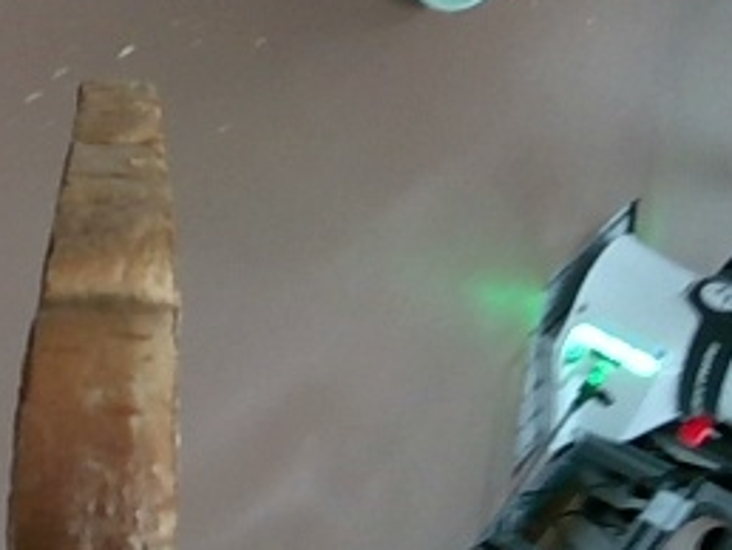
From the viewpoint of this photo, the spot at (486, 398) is 100.5 cm away.
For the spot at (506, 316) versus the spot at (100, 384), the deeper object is the spot at (506, 316).
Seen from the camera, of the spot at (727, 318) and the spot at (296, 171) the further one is the spot at (727, 318).
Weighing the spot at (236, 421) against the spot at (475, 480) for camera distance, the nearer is the spot at (236, 421).
